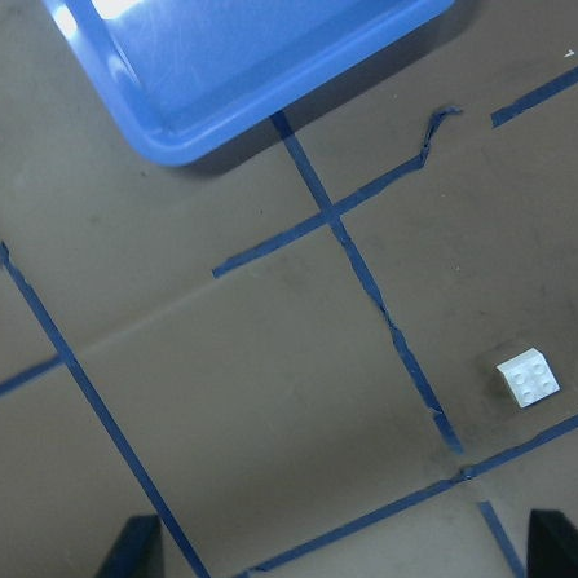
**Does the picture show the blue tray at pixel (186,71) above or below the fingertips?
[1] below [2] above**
[2]

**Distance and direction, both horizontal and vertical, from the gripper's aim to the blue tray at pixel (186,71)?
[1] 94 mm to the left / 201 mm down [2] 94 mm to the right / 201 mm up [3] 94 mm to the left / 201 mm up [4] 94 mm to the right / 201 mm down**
[3]

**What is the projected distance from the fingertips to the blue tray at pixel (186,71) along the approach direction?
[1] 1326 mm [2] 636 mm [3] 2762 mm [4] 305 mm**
[4]

